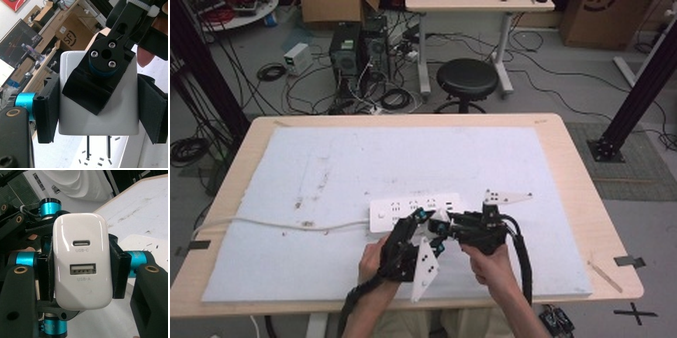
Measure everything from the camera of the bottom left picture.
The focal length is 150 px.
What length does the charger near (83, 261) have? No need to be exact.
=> 53 mm
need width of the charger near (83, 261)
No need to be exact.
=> 31 mm
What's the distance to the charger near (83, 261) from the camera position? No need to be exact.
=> 84 mm
